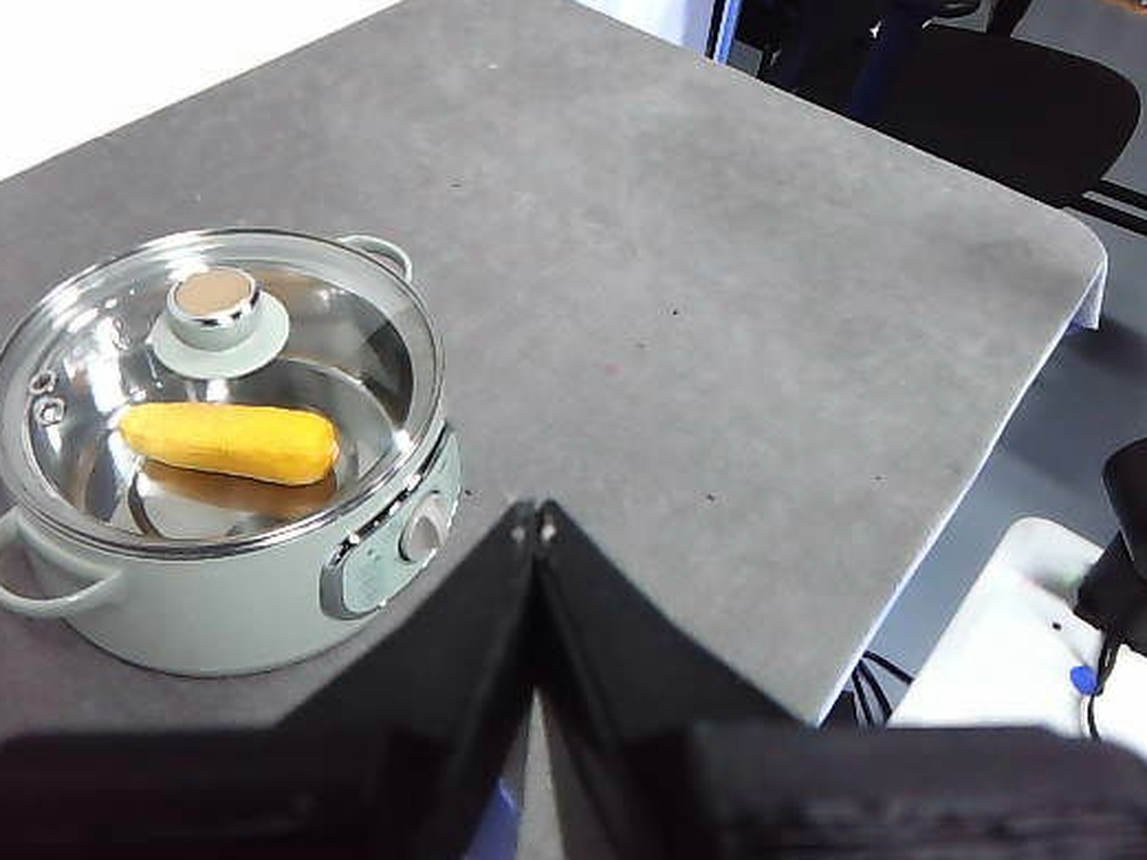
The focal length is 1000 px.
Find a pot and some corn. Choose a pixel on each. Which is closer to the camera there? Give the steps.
Pot: at (234, 564), depth ≈ 47.5 cm
Corn: at (227, 443), depth ≈ 59.3 cm
Depths: 47.5 < 59.3
Answer: pot
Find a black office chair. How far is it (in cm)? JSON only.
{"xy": [980, 49], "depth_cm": 185.1}
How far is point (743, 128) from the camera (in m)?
1.005
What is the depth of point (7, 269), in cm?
79.0
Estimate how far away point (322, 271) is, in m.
0.623
